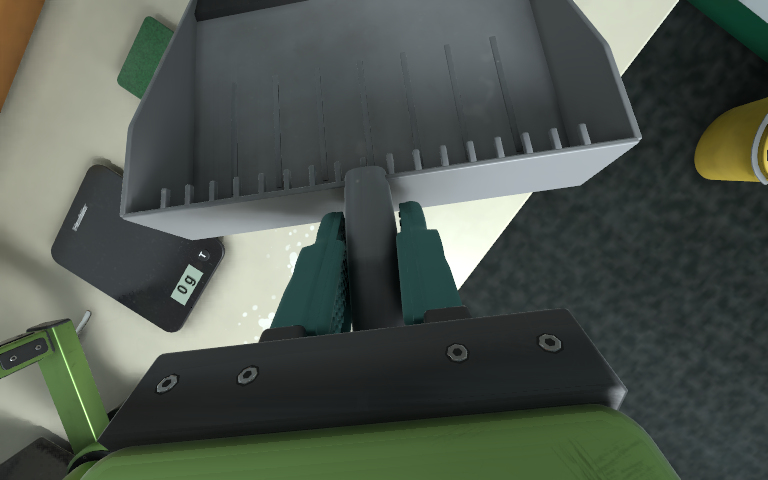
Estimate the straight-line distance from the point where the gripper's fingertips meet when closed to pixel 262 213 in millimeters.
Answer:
62

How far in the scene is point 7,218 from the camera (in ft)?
1.484

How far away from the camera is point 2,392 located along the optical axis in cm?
50.4

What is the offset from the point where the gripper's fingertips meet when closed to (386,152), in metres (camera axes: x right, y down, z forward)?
(0.006, -0.051, 0.036)

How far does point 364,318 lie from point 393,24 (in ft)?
0.671

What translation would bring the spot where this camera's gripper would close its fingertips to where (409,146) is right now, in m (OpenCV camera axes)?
(0.021, -0.054, 0.035)

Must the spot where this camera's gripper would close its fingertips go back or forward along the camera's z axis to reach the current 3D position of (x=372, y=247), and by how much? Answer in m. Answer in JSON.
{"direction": "back", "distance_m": 0.030}

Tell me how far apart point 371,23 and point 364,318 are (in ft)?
0.679

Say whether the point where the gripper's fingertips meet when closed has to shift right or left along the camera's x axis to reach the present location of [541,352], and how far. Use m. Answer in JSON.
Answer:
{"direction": "right", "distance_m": 0.034}

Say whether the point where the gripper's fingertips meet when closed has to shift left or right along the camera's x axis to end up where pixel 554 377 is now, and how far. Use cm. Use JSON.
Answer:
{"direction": "right", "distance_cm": 3.4}

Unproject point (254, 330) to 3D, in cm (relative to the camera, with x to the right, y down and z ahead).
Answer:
(-20.1, 14.0, 46.4)

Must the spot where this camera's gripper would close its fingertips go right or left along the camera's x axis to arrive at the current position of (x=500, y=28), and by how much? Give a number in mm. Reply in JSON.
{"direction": "right", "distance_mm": 82}

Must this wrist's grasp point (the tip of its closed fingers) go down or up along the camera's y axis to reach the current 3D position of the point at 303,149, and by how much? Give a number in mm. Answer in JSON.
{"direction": "up", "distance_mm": 54}

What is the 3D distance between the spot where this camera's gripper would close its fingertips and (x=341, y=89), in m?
0.111

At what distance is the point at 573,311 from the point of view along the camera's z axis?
4.454 feet

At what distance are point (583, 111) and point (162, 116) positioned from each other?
0.793 feet

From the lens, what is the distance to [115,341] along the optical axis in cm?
47.8

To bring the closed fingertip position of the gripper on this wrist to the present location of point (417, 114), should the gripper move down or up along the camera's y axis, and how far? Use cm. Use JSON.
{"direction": "up", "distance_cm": 7.6}

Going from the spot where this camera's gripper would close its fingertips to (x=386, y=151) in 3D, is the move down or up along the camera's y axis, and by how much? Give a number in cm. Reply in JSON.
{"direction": "up", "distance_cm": 5.1}

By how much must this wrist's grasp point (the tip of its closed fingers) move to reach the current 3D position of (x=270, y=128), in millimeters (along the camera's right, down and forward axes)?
(-72, -70, 48)
